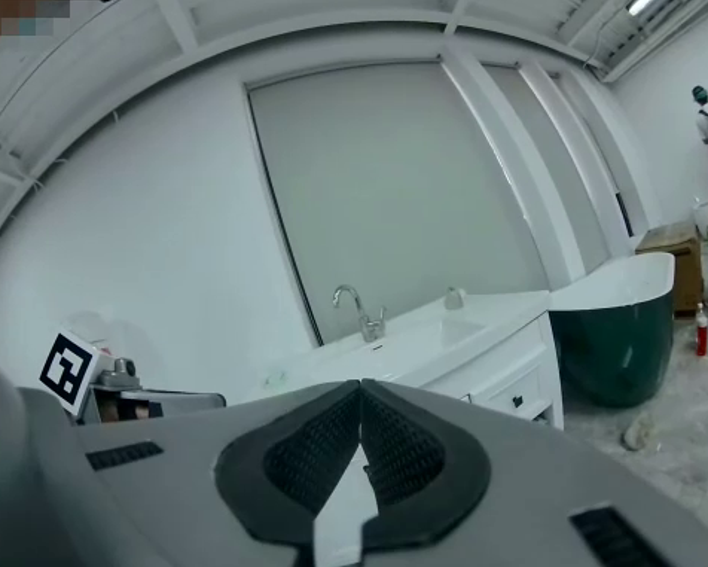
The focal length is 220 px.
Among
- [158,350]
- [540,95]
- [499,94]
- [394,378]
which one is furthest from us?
[540,95]

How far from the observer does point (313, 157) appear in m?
1.181

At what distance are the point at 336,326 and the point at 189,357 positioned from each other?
0.741 meters

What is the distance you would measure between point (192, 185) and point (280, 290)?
732 mm

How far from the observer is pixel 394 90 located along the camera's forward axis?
4.158 ft

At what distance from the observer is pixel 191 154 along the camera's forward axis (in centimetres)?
95.8

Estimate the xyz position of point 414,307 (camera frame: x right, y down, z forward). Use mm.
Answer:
(323, 130, 1182)

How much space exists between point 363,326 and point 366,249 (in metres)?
0.436

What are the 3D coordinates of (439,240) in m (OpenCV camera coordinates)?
(0.491, -0.245, 1.222)

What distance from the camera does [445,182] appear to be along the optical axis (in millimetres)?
1253

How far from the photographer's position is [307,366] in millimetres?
876

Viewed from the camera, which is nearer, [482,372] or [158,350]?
[482,372]

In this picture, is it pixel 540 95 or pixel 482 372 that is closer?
pixel 482 372

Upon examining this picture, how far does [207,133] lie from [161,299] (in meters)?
0.923

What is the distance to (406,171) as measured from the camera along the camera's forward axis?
122.9 cm

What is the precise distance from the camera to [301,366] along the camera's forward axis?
89.0 centimetres

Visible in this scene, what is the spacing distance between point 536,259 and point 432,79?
158.8 centimetres

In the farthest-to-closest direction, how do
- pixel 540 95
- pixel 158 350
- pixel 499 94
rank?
pixel 540 95
pixel 499 94
pixel 158 350

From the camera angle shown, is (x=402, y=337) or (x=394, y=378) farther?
(x=402, y=337)

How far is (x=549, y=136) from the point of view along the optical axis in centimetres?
139.7

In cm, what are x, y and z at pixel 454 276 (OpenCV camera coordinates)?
(57.5, -3.9, 121.9)

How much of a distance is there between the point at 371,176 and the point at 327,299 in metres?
0.739

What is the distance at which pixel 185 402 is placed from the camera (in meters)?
0.159
